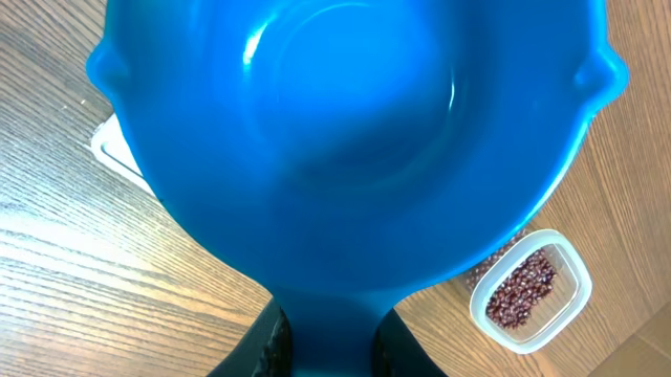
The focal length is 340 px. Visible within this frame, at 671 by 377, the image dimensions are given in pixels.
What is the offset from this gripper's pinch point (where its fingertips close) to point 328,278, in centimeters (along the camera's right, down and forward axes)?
(-0.1, -1.4, -2.1)

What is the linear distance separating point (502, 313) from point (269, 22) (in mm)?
386

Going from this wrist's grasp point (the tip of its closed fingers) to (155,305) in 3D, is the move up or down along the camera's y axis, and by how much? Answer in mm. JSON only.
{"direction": "down", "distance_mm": 63}

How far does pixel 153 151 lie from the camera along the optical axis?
2.90 inches

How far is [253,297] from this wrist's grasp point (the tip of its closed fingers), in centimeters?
23.9

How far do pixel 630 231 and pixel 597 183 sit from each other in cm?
15.2

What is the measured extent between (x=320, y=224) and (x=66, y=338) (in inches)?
11.44

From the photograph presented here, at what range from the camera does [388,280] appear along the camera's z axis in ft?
0.239

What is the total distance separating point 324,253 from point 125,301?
0.261m

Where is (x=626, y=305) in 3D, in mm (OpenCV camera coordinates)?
(516, 206, 599)

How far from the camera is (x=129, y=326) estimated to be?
0.280 meters

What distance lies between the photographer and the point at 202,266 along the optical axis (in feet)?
0.922

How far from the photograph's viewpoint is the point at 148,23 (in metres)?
0.073

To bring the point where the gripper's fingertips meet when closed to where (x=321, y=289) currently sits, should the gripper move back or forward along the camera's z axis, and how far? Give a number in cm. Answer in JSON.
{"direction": "back", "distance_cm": 2.5}

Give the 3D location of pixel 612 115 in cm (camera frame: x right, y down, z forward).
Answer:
(31.0, -8.3, 37.8)

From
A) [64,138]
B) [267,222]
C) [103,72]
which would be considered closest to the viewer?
[103,72]

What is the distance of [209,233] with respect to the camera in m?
0.074

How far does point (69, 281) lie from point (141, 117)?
0.248 metres

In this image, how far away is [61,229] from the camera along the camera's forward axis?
9.14 inches

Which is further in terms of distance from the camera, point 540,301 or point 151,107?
point 540,301

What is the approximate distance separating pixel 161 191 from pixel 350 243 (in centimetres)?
4.5

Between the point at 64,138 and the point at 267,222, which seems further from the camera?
the point at 64,138

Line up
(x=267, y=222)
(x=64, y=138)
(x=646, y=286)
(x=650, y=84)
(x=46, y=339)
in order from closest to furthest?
(x=267, y=222)
(x=64, y=138)
(x=46, y=339)
(x=650, y=84)
(x=646, y=286)

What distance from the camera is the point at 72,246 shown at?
23.9 centimetres

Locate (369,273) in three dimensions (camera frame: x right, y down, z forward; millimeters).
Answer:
(7, 19, 75)

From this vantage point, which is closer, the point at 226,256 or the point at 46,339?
the point at 226,256

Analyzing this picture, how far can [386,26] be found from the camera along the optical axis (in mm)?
97
